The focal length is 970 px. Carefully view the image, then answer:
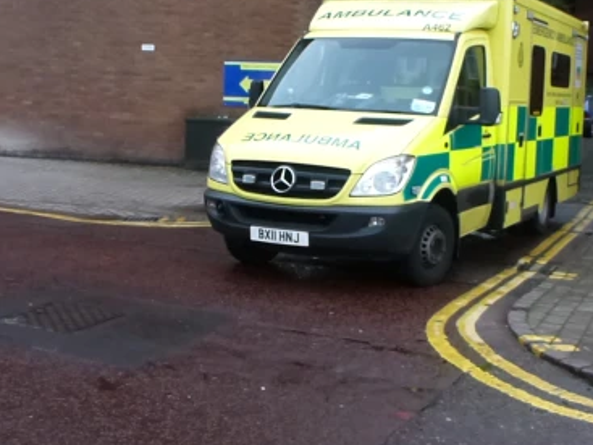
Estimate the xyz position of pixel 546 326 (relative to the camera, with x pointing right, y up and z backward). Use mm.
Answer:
(1858, -769, -7139)

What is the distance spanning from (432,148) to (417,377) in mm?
2576

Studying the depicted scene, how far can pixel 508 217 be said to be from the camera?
32.2 ft

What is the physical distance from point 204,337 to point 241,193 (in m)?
1.75

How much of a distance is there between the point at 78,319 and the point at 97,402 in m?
1.80

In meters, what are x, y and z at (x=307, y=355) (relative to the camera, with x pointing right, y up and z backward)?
(0.08, -0.85, -6.38)

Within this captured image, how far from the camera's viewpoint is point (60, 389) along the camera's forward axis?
564 cm

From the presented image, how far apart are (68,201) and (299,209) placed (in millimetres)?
6234

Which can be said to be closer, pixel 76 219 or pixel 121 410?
pixel 121 410

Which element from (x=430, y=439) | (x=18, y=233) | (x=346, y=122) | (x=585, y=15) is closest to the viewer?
(x=430, y=439)

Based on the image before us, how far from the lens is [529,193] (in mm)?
10536

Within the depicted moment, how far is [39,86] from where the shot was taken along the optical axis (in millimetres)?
18120

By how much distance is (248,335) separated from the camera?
6.82 m

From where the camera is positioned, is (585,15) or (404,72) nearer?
(404,72)

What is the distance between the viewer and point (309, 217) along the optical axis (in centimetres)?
786

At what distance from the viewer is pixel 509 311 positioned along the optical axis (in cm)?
763

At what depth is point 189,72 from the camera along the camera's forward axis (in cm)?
1710

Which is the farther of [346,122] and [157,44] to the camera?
[157,44]

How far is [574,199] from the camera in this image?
1530 cm

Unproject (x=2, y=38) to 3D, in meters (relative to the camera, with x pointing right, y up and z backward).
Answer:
(-5.37, 3.39, -18.28)

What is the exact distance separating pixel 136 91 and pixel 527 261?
374 inches

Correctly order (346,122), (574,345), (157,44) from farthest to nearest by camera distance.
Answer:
1. (157,44)
2. (346,122)
3. (574,345)

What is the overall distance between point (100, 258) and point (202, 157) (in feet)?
24.3
